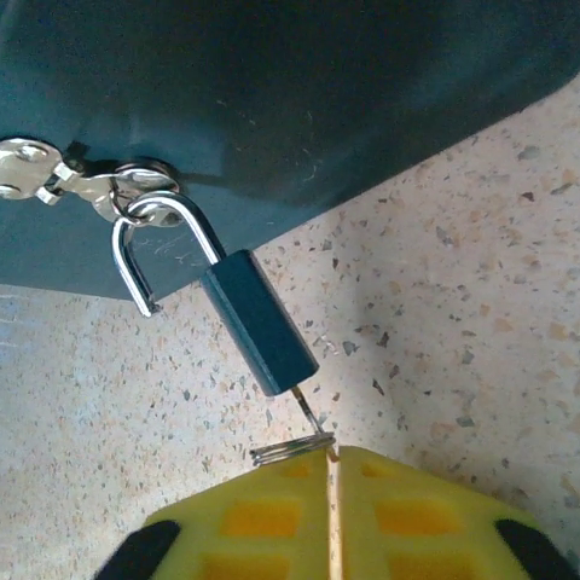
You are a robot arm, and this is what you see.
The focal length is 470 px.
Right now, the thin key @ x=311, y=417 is 16 mm from the gripper tips.
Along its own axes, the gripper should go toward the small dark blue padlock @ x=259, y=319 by 14 mm to the left and 30 mm up.
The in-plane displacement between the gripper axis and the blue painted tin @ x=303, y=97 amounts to 6 mm to the left and 67 mm up.
